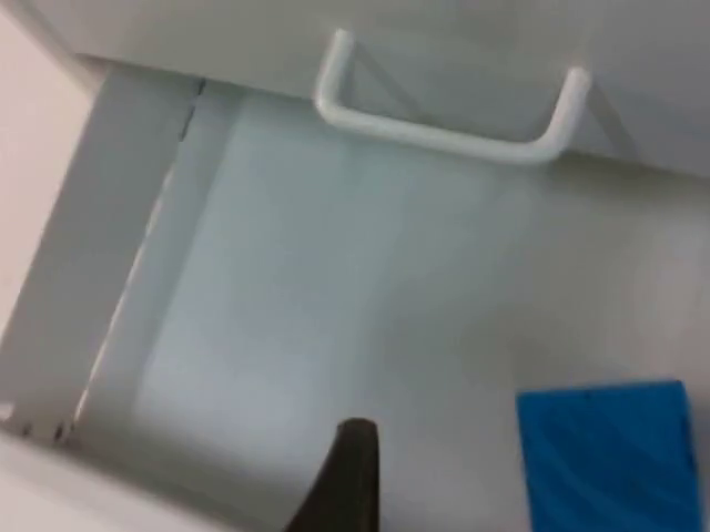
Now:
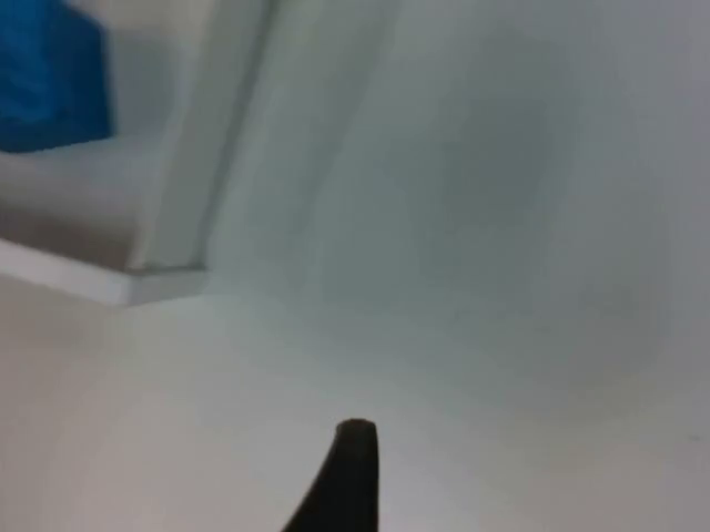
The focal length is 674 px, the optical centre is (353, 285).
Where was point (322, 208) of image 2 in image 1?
out of view
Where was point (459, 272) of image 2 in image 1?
out of view
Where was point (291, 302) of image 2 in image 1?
out of view
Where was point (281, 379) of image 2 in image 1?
out of view
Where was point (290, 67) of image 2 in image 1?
out of view
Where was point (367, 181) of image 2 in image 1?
out of view
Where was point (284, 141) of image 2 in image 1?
out of view
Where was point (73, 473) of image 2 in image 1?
out of view
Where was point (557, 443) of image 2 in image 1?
out of view
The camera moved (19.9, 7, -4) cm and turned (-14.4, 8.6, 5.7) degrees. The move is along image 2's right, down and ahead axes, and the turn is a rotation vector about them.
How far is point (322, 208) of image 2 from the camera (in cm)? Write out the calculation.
In image 1: out of view, so can't triangulate
Depth ≈ 31.5 cm
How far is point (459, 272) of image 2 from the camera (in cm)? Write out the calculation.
In image 1: out of view, so can't triangulate
Depth ≈ 30.7 cm
